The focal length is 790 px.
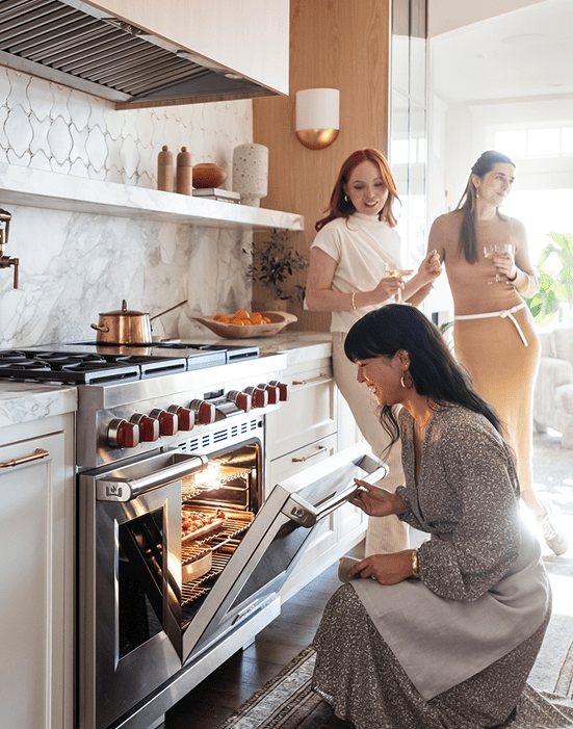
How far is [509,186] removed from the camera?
11.5 ft

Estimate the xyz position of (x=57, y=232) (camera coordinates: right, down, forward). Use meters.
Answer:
(-0.78, -0.45, 2.67)

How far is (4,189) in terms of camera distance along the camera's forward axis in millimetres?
2098

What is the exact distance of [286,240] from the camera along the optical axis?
3889mm

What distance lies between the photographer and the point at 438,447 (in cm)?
183

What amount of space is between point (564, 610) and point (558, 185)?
539 centimetres

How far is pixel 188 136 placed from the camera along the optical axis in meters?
3.43

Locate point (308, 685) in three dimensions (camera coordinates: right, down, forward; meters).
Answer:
(0.06, 0.94, 2.31)

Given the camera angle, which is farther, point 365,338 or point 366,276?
point 366,276

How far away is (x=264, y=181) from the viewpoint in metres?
3.64

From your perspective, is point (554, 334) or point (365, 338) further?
point (554, 334)

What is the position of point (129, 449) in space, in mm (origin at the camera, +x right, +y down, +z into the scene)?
(-372, 202, 1866)

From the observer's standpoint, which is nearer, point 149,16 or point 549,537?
point 149,16

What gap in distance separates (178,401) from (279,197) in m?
2.09

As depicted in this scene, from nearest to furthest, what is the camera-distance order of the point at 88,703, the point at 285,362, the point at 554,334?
the point at 88,703 → the point at 285,362 → the point at 554,334

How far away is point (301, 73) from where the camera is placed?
151 inches

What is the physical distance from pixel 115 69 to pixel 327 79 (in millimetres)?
1461

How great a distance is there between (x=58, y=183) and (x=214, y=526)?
111cm

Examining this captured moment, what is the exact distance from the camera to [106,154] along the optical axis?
2910 mm

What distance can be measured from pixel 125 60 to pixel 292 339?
1.30 m

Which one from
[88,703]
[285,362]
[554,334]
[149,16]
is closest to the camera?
[88,703]

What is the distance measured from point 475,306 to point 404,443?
5.62 feet

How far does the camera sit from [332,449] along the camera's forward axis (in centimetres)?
328
